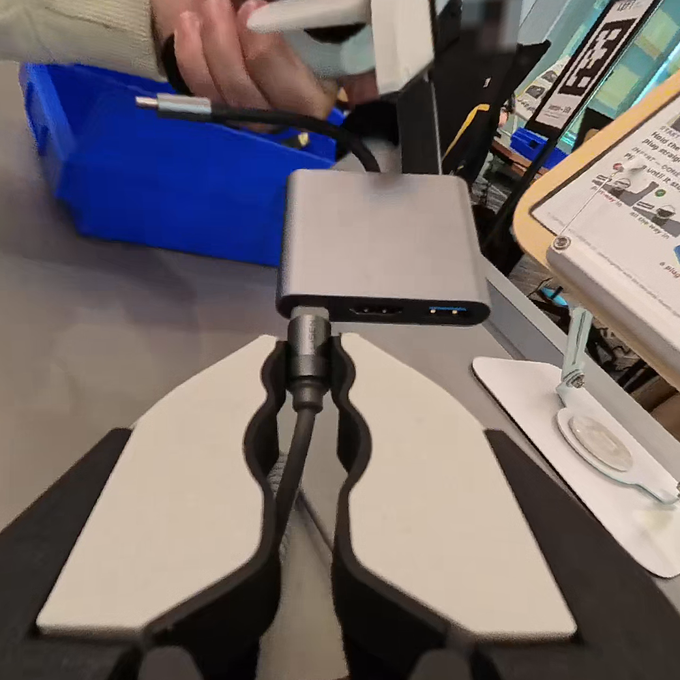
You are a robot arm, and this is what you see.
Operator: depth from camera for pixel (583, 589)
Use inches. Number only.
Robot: 2.7
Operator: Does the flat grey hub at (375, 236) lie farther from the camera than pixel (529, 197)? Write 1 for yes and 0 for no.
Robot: 0
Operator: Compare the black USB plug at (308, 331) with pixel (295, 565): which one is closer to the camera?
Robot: black USB plug at (308, 331)
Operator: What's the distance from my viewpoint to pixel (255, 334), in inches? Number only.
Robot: 14.3
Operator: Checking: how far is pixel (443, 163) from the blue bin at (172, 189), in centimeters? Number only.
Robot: 127.8
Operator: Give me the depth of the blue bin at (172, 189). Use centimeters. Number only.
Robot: 36.2
